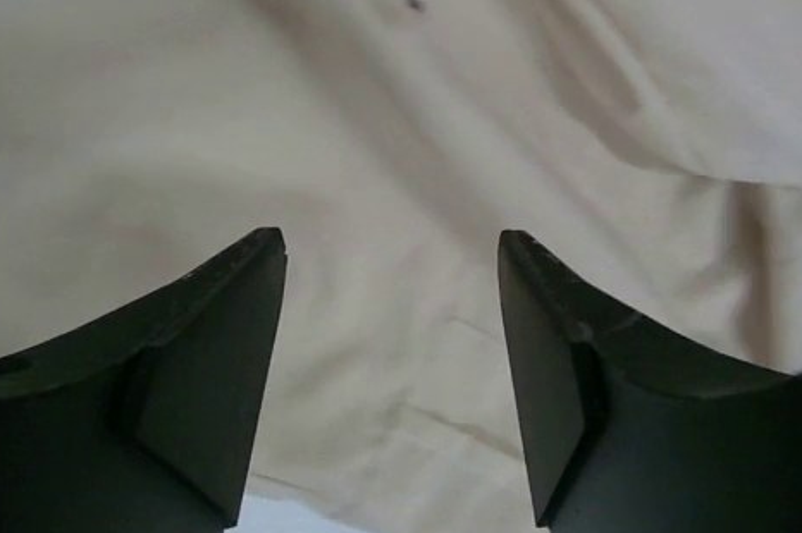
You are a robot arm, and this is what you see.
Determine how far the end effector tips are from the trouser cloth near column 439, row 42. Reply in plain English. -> The distance from the fingertips to the trouser cloth near column 439, row 42 is 4.2 inches.
